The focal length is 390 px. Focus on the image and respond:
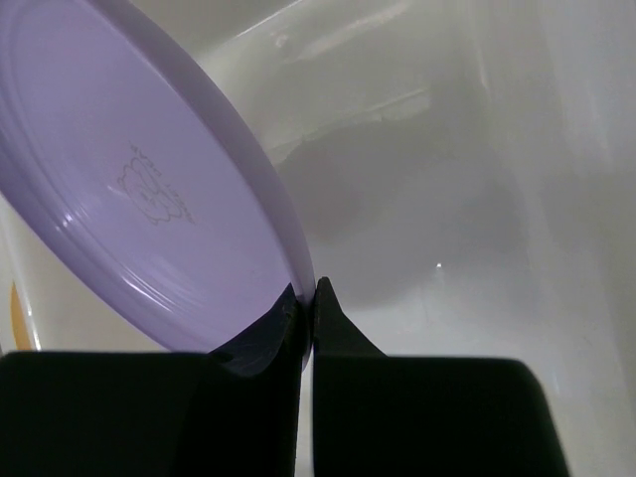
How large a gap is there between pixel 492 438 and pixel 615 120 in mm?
217

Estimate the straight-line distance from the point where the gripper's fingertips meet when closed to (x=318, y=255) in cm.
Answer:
12.1

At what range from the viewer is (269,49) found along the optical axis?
265mm

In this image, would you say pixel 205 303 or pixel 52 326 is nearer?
pixel 205 303

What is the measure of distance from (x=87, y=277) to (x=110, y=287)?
1.4cm

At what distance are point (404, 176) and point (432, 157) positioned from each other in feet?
0.06

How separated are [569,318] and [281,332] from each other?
184 millimetres

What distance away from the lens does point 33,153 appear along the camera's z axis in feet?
0.61

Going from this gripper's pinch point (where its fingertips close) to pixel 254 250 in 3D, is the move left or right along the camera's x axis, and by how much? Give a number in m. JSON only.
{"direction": "left", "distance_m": 0.022}

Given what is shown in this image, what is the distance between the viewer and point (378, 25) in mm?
232

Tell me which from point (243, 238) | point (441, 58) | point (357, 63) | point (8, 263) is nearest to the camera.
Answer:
point (243, 238)

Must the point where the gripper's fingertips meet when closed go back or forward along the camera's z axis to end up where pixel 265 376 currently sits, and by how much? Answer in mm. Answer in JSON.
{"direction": "back", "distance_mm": 93}

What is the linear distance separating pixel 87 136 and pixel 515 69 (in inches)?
8.25

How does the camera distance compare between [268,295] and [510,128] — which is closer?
[268,295]

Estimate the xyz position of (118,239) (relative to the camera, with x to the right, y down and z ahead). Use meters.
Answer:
(-0.108, 0.002, 0.202)

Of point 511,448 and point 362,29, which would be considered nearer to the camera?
point 511,448

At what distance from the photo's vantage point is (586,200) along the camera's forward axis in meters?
0.20

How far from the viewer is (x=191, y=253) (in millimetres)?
178

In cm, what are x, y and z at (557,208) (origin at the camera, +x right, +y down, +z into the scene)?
(12.2, -1.4, 20.4)

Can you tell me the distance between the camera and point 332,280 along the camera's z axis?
0.27 m

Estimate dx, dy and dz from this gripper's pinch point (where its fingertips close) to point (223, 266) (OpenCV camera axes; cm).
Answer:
(-3.9, -0.5, 2.1)

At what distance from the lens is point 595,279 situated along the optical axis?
0.20 metres

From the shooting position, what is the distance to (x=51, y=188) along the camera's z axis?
19.9 cm

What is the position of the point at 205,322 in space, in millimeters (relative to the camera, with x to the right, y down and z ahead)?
(-64, 46, 205)

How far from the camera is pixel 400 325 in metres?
0.25

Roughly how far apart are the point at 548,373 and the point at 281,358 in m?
0.20

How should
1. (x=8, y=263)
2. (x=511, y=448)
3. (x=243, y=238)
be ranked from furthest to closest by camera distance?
(x=8, y=263) → (x=243, y=238) → (x=511, y=448)
